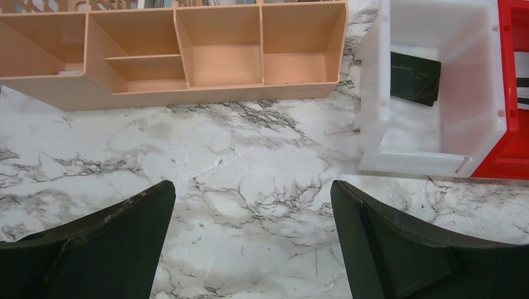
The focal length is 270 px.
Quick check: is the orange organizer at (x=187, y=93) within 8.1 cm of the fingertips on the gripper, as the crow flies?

No

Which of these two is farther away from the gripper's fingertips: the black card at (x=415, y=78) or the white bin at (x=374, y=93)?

The black card

